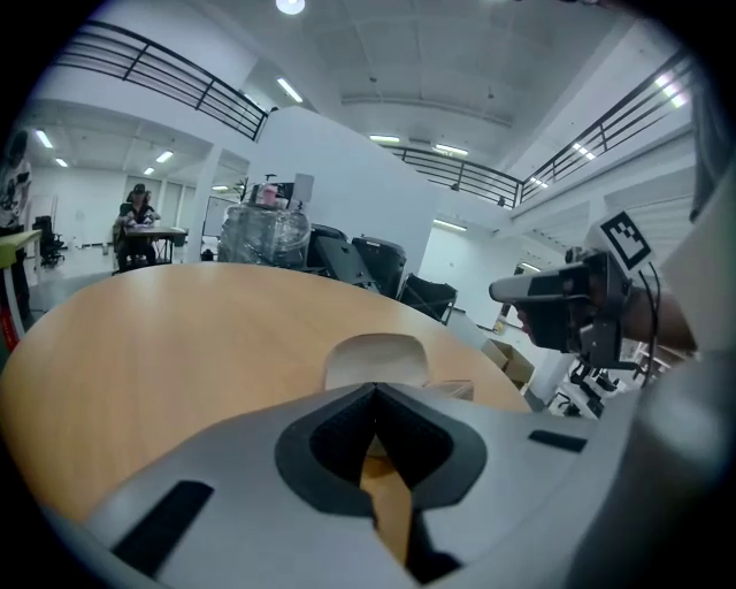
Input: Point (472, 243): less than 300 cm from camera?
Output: no
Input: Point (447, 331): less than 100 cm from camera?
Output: yes
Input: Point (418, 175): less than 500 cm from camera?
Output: yes
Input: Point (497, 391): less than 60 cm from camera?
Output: yes
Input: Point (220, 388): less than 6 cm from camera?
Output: no
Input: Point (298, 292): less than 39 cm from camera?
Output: no
